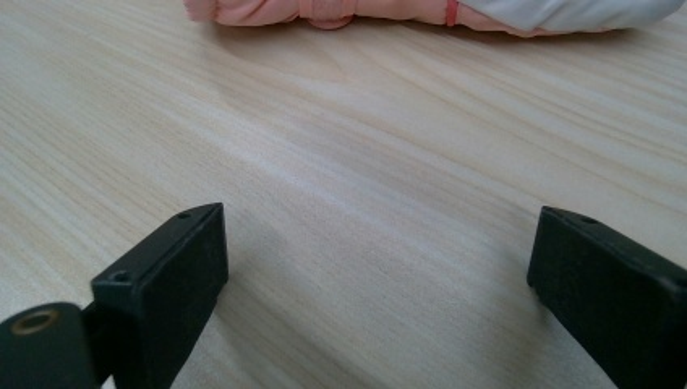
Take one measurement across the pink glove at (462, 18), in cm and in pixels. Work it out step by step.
Actual span: about 17.3 cm
Edges: (192, 18), (661, 18)
Span in the image = 661 - 192 = 469 px
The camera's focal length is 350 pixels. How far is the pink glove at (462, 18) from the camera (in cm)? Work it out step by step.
Depth = focal length * actual span / span in the image = 350 * 17.3 / 469 = 12.9 cm
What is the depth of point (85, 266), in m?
0.101
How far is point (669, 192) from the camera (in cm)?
11.2
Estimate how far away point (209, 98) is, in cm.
13.1
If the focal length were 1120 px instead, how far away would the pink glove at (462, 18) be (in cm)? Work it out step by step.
Depth = focal length * actual span / span in the image = 1120 * 17.3 / 469 = 41.3 cm
